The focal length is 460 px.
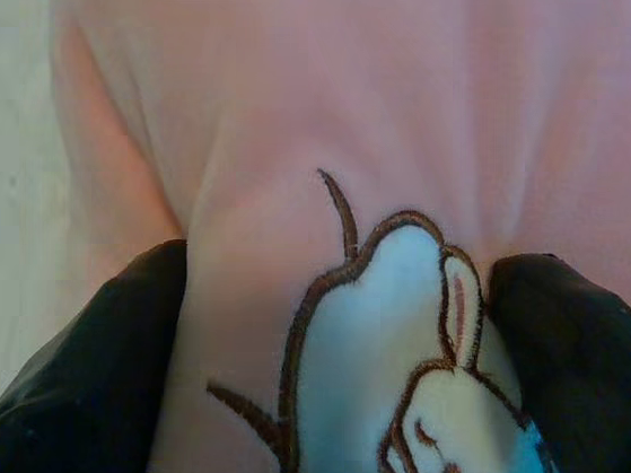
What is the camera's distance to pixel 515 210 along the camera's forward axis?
0.10 meters

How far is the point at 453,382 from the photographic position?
8.0cm

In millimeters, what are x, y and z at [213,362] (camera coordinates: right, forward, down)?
(-15, 70, 19)

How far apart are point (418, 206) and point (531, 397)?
41 millimetres

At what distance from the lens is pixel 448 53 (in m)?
0.08

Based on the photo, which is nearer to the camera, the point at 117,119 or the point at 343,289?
the point at 343,289

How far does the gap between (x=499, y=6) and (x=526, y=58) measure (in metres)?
0.01

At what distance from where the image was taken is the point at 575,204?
0.10 meters

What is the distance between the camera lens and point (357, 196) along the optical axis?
78 mm

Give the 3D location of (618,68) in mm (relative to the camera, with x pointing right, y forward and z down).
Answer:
(62, 93, -35)

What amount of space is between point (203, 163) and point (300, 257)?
2.8 cm

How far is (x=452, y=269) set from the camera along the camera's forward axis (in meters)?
0.09

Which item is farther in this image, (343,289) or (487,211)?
(487,211)

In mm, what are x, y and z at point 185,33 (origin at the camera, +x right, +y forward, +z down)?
(-24, 82, -37)

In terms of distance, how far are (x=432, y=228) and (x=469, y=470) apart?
41 millimetres

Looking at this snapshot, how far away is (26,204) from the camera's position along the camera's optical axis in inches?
6.35

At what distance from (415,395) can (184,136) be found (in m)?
0.06

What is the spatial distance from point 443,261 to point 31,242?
14.1 cm

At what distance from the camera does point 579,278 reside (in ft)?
0.27

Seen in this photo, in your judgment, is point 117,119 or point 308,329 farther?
point 117,119

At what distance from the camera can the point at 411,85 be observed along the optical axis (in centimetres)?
8.2
